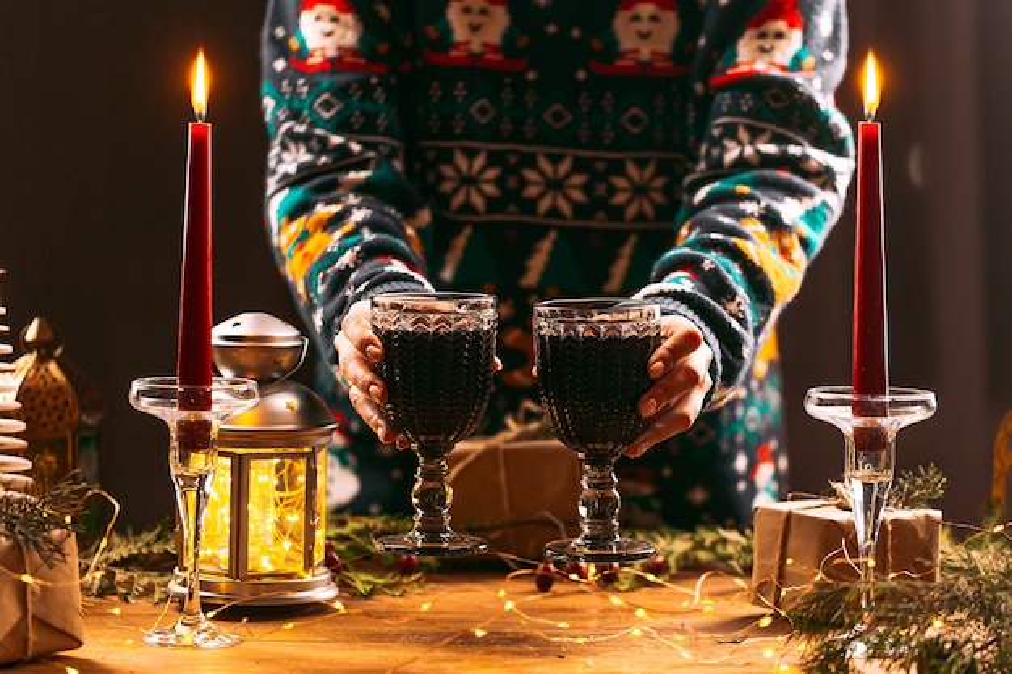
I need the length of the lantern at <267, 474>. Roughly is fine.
Somewhere around 0.2 m.

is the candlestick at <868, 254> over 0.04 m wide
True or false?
false

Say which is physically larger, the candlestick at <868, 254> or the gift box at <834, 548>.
I think the candlestick.

